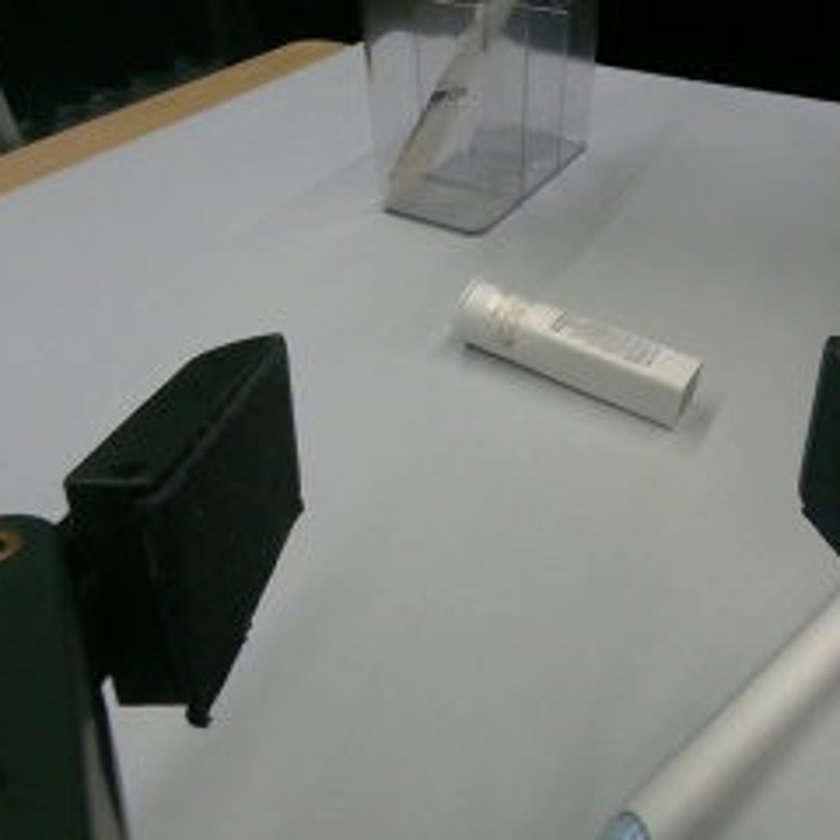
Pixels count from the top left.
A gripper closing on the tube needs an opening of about 2.5 centimetres.
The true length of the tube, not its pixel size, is 9.1 centimetres.
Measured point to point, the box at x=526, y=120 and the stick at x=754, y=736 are 28.9 centimetres apart.
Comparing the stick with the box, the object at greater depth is the box.
